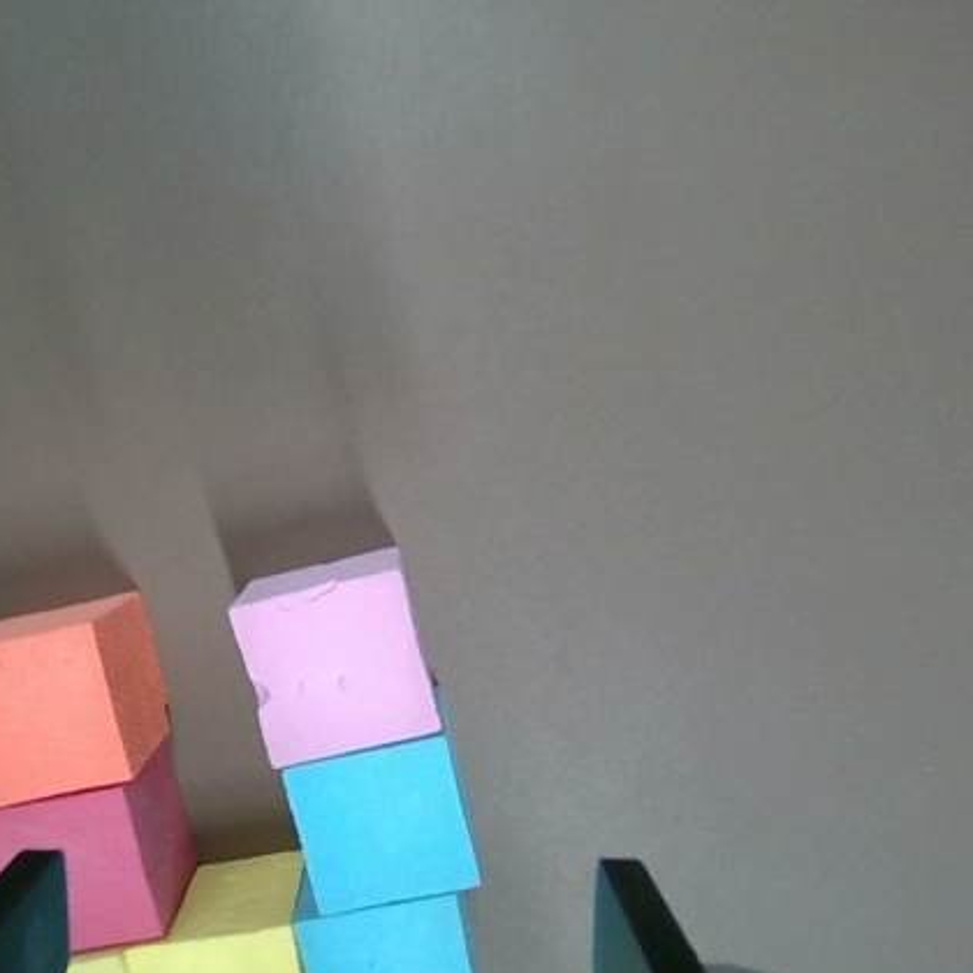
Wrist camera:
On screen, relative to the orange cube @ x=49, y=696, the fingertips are lower.
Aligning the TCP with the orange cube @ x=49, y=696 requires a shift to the left.
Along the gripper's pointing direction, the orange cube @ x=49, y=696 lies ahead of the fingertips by 15.0 cm.
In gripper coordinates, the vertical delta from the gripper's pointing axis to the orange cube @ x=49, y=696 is 0.3 cm up.
